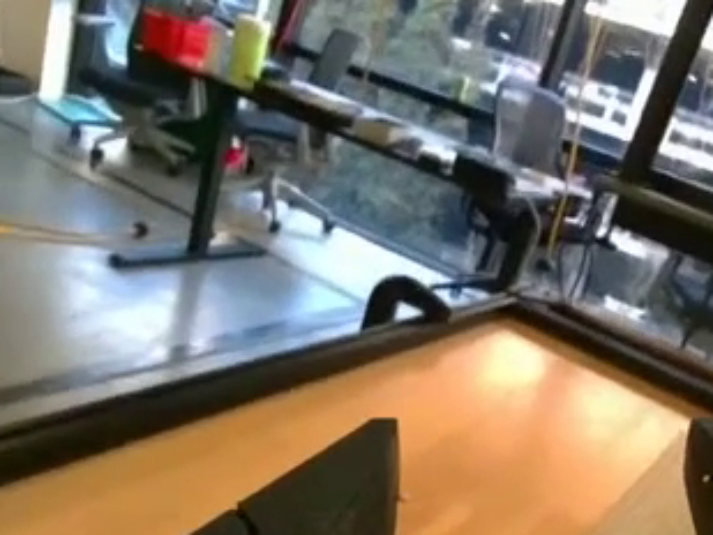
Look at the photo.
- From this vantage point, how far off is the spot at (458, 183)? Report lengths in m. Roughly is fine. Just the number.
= 2.24
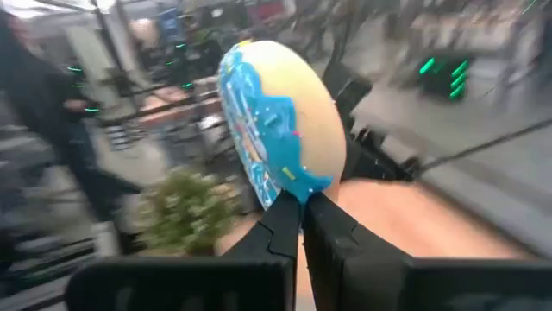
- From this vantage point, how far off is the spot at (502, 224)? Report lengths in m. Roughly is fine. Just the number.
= 0.52
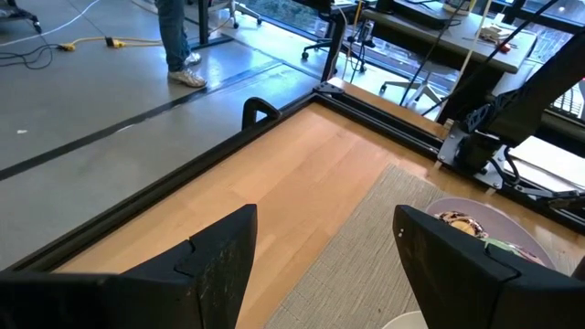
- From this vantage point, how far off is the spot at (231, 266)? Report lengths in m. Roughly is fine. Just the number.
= 0.08
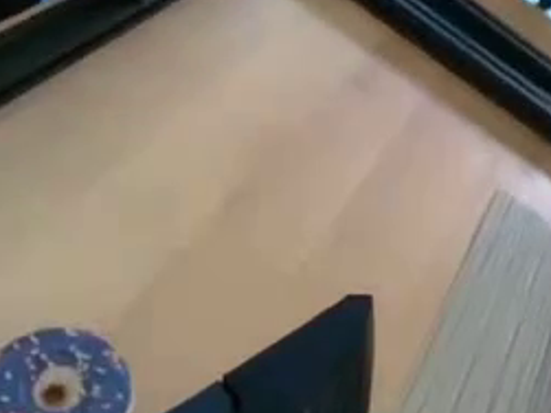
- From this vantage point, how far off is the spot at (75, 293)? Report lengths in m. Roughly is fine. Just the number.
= 0.31
